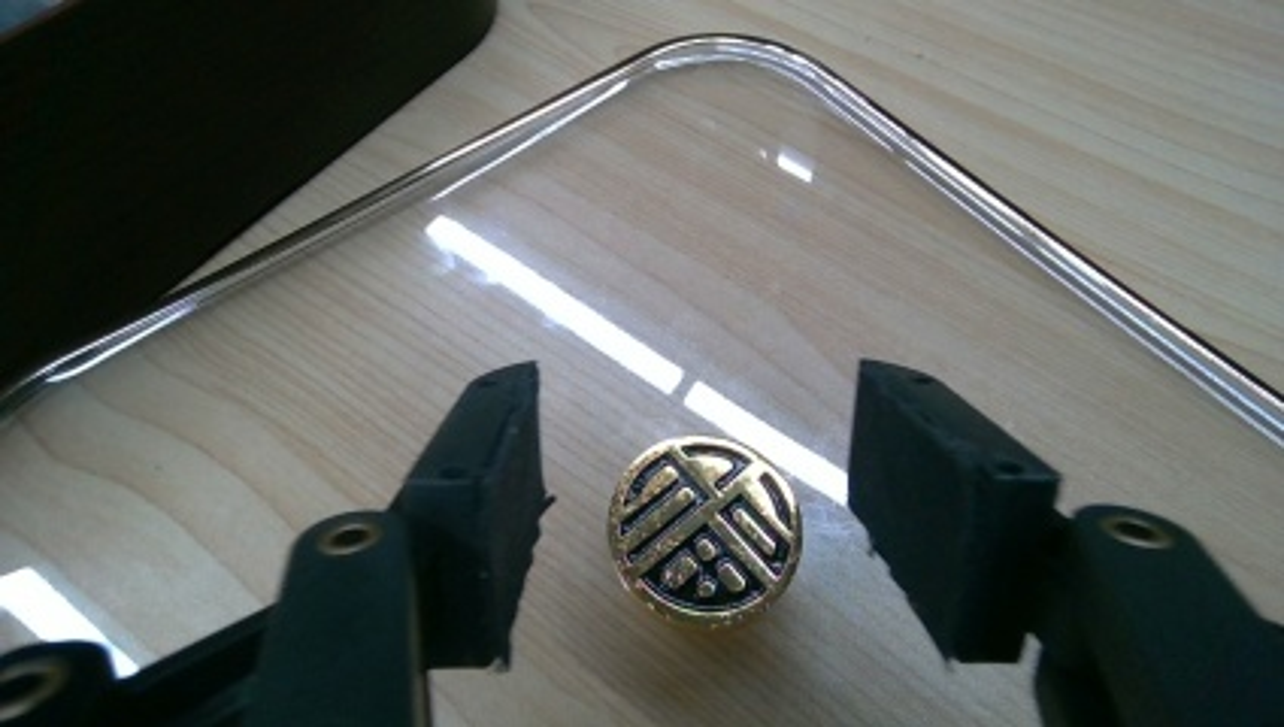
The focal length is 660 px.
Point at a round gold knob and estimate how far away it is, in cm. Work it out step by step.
Location: (707, 519)
Endpoints: (610, 531), (800, 531)
Size in pixels = 800 − 610 = 190 px
Physical size ≈ 3.2 cm
Depth = focal length × physical size / size in pixels = 660 × 3.2 / 190 = 11.1 cm
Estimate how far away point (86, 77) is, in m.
0.130
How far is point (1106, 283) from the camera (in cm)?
16.9
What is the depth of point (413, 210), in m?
0.181
